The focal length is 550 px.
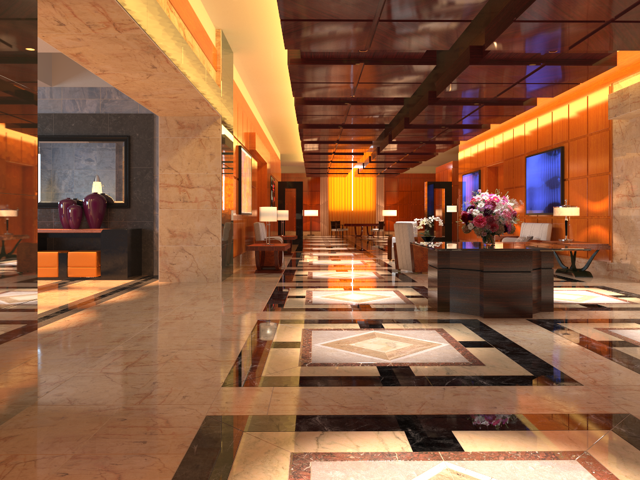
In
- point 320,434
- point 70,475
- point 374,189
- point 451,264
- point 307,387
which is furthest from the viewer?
point 374,189

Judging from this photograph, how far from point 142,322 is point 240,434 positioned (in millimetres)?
3196

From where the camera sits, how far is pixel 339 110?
1151 cm

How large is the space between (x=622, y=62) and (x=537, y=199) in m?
4.12

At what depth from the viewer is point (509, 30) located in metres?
6.57

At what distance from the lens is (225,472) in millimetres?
2315

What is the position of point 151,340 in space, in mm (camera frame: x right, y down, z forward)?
(-1454, 1063, 4781)

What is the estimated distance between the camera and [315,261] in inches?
528

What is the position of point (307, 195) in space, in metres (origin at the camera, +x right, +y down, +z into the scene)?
(-0.74, -1.33, 33.50)

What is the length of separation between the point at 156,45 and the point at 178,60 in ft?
2.74

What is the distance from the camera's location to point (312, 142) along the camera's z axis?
1669cm

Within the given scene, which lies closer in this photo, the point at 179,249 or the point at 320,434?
the point at 320,434

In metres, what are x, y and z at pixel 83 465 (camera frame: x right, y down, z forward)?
(-1.02, 1.06, 2.38)

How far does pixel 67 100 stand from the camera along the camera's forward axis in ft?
33.4

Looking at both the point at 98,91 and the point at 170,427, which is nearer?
the point at 170,427

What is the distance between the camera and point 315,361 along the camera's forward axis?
409cm

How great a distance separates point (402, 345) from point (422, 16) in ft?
11.9

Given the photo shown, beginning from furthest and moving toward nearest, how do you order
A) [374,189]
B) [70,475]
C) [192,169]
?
1. [374,189]
2. [192,169]
3. [70,475]

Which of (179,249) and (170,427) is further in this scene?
(179,249)

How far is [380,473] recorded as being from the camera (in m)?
2.30

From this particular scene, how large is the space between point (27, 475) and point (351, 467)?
52.8 inches

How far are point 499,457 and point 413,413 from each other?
619 mm

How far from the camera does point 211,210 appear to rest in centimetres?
915
